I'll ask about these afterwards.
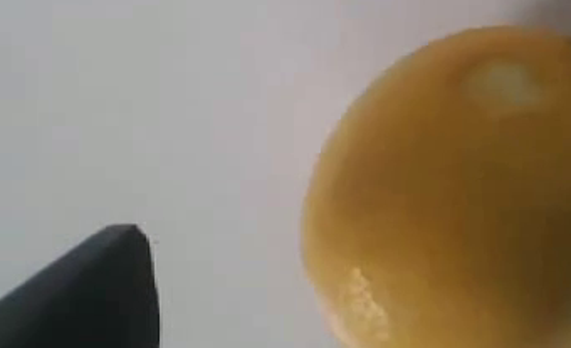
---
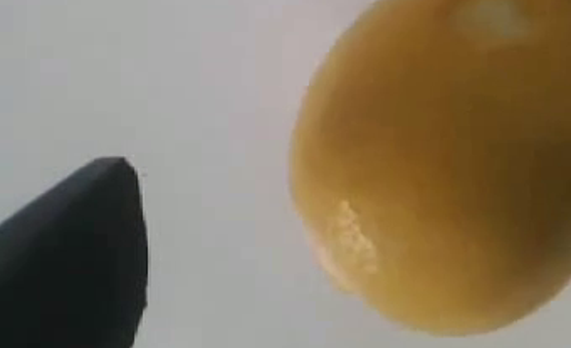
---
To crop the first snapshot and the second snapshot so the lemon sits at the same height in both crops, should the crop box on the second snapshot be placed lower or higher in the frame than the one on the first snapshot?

higher

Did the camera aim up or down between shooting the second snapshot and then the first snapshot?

up

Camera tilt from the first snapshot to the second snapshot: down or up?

down

